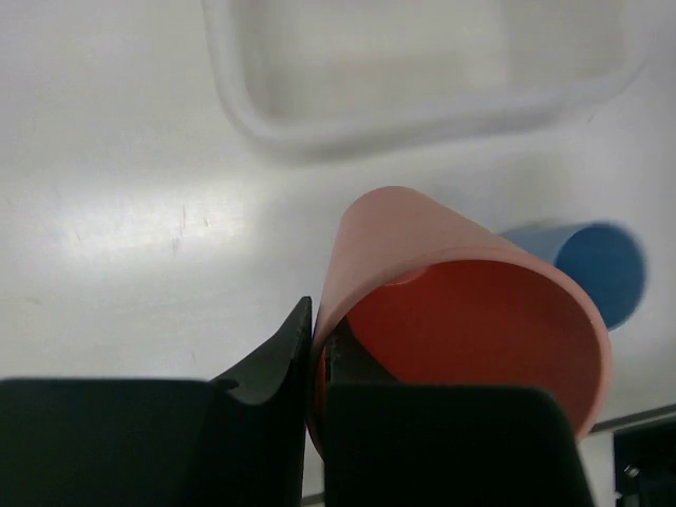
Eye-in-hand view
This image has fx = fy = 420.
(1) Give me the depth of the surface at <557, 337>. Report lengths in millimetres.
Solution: 126 millimetres
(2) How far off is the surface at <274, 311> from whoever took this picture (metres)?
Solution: 0.404 metres
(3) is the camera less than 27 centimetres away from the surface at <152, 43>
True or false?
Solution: false
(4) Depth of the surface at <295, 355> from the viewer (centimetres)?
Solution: 9.2 centimetres
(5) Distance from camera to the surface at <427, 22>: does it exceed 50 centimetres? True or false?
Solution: false
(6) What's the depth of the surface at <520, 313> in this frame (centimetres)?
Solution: 14.6 centimetres
